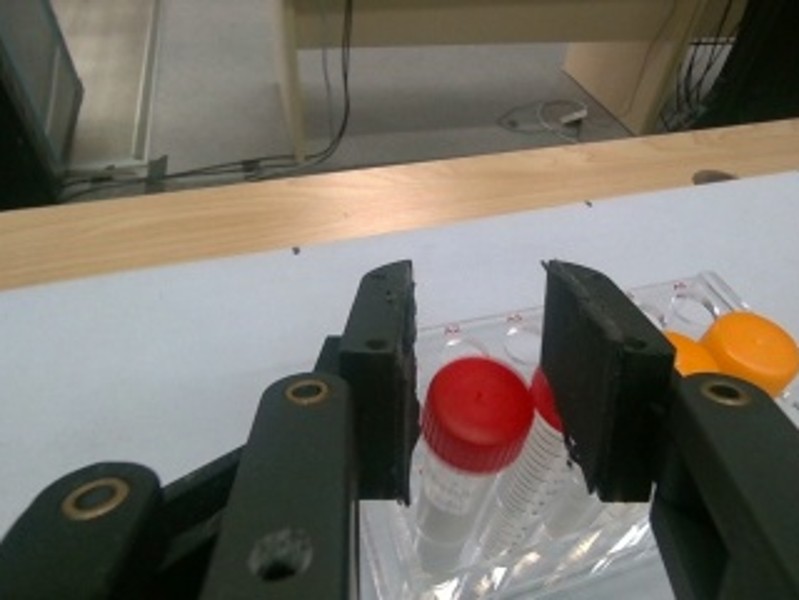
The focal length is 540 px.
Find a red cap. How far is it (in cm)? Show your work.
Location: (478, 416)
Endpoints: (464, 467), (490, 360)
Span in the image = √((490 - 464)² + (467 - 360)²) = 110 px
True span ≈ 1.9 cm
Depth = focal length · true span / span in the image = 540 · 1.9 / 110 = 9.3 cm
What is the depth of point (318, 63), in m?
1.977
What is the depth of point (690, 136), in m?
0.501
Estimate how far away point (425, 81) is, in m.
2.079
